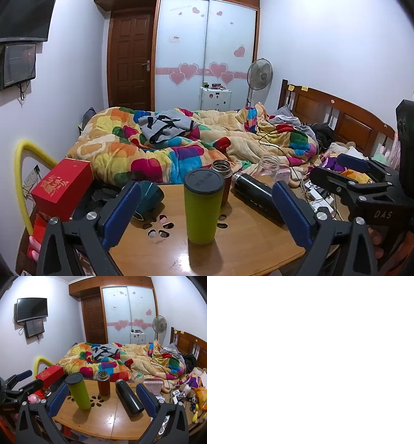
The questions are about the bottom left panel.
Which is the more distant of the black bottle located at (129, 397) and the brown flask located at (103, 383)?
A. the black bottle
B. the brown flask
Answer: B
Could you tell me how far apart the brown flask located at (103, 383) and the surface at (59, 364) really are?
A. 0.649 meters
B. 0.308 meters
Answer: A
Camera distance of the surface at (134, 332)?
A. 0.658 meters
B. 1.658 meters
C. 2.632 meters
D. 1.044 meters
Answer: B
